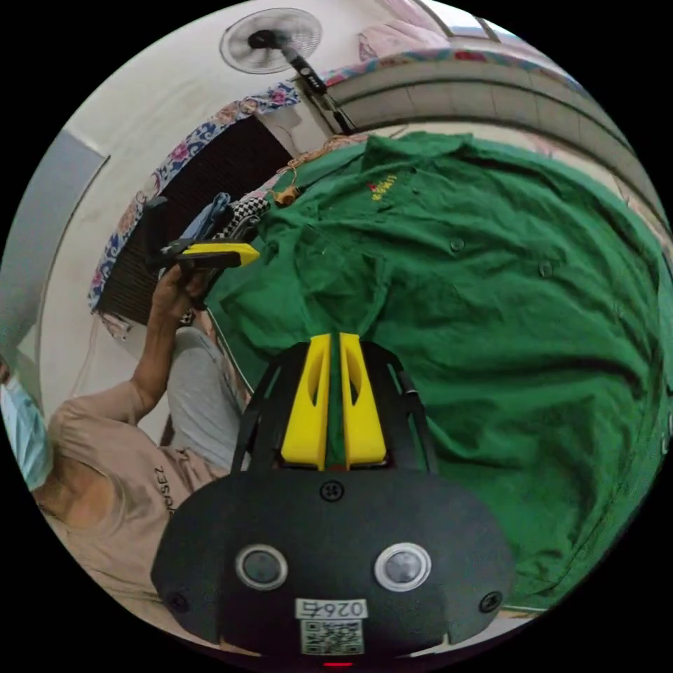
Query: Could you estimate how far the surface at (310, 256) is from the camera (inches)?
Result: 13.7in
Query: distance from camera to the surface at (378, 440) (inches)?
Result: 2.5in
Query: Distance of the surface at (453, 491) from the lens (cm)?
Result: 4.1cm
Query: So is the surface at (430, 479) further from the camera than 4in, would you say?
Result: no
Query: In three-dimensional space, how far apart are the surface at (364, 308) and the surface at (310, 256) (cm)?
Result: 16.2cm
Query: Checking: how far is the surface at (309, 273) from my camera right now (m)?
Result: 0.338m
